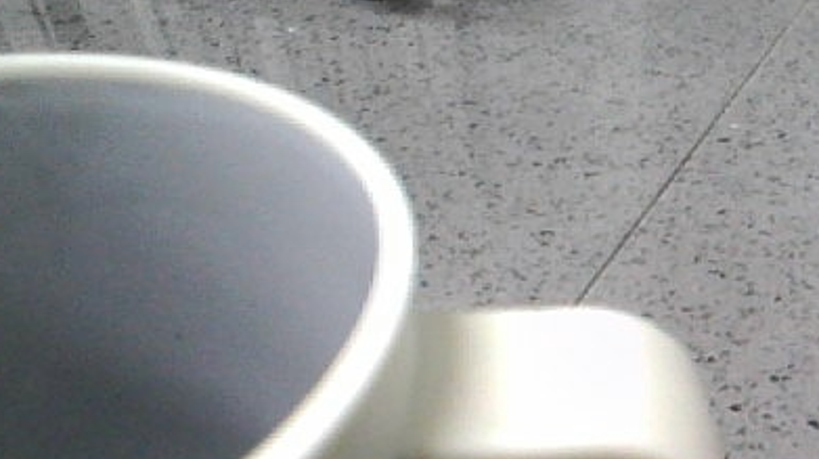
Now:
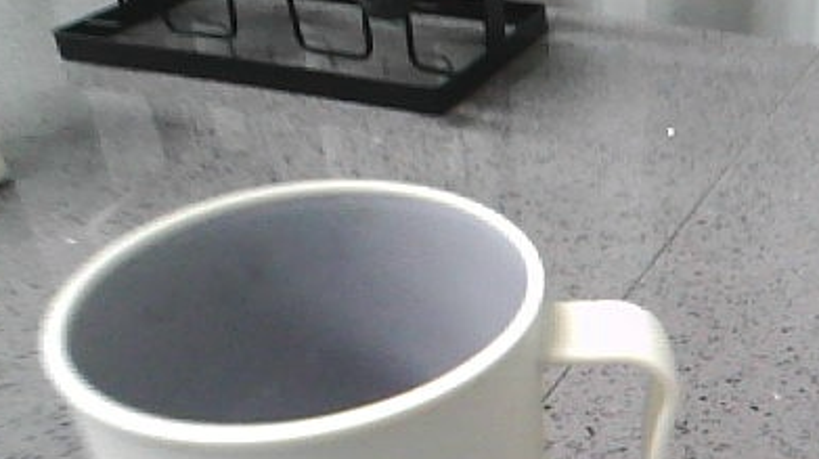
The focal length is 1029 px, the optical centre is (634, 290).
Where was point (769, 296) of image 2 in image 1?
out of view
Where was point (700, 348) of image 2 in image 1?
[728, 326]
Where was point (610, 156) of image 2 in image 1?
[600, 51]
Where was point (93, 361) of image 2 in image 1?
out of view
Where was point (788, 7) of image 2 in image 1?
out of view
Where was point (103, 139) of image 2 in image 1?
out of view
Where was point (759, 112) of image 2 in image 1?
out of view
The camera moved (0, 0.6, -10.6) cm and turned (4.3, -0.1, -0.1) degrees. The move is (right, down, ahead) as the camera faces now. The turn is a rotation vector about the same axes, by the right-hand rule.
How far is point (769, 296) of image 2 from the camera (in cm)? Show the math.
Match in image 1: out of view, so can't triangulate
Depth ≈ 35.3 cm
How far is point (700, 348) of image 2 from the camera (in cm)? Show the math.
Match in image 1: (728, 326)
Lens distortion: small
With the camera's turn undone = (728, 326) rotated by (-4.3, 0.1, 0.1) degrees = (730, 404)
Disparity in y = 404 - 348 = 56 px
Pixels from centre = 404 - 290 = 114 px
Depth = (focal length · move down - pixels from centre · move ahead) / disparity = (1029 · 0.6 - 114 · (-10.6)) / 56 = (617.4 - (-1208.4)) / 56 = 1825.8 / 56 = 32.6 cm
